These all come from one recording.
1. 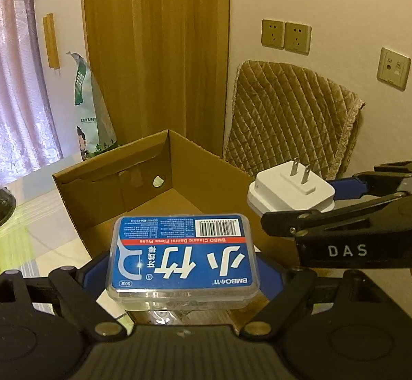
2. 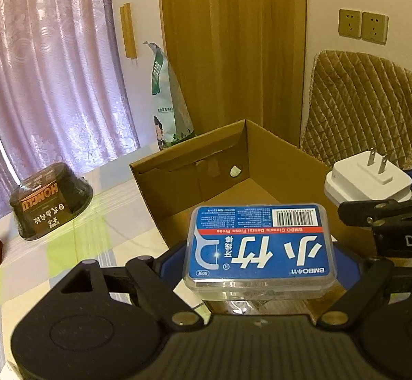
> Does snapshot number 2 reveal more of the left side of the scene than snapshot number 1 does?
yes
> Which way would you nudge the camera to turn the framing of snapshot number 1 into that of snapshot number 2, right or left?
left
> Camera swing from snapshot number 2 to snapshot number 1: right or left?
right
